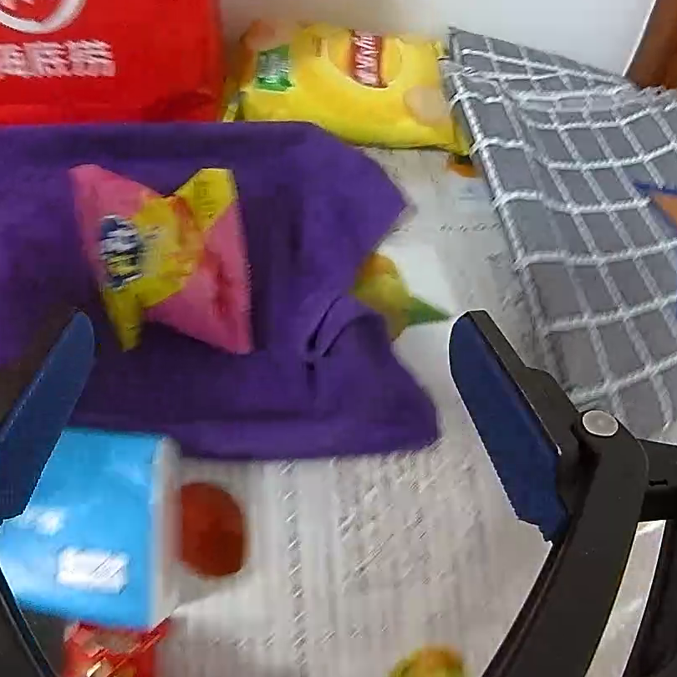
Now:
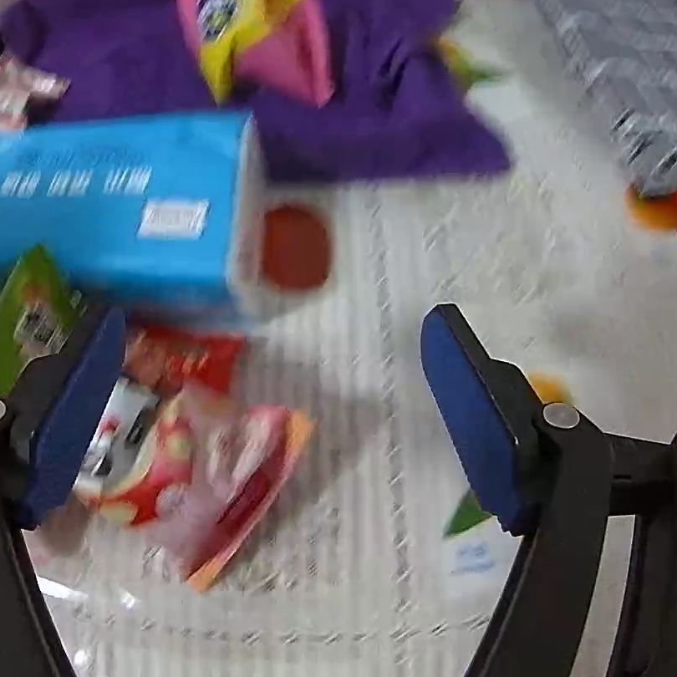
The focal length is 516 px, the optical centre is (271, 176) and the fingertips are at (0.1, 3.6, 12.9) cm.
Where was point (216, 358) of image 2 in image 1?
[141, 651]
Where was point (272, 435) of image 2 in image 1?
out of view
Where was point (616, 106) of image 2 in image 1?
[561, 372]
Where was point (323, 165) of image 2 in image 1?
[240, 450]
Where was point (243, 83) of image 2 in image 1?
[153, 328]
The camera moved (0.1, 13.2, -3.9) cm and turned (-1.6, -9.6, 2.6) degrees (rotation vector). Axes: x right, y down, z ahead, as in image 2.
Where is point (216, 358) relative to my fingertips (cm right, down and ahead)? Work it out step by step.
In image 1: (141, 651)
Lens distortion: too large to triangulate
Estimated depth: about 20.3 cm
Right of the camera: about -2.3 cm
Down from the camera: about 7.5 cm
From the fingertips = (right, down, depth) - fingertips = (-2.3, 7.5, 20.3) - (0.1, 3.6, 12.9) = (-2.4, 3.9, 7.4) cm
If I closed now, would that point be between the fingertips? no
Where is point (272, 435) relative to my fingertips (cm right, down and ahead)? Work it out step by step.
In image 1: out of view, so can't triangulate
Estimated depth: about 15.5 cm
Right of the camera: about 0.0 cm
Down from the camera: about 8.5 cm
From the fingertips = (right, down, depth) - fingertips = (0.0, 8.5, 15.5) - (0.1, 3.6, 12.9) = (-0.1, 4.9, 2.6) cm
If I closed now, would that point be between the fingertips? no
